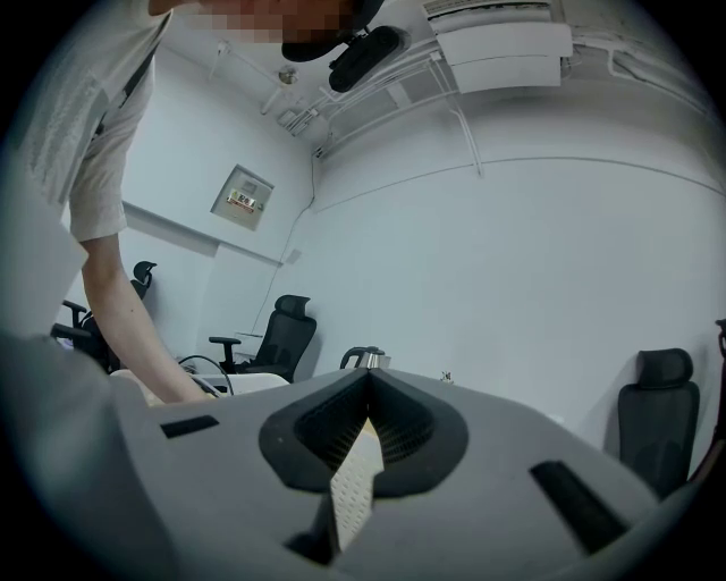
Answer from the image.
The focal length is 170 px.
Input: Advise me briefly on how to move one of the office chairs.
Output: Hold the backrest and roll it gently
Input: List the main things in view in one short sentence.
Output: There are black office chairs, a kettle, a person in a white shirt and a cap, a wall panel, ceiling pipes and a grey gripper.
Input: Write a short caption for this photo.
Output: Person leaning over in a white-walled office
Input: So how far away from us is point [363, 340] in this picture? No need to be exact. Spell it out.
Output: One hundred two centimetres.
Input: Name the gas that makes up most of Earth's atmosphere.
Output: Nitrogen
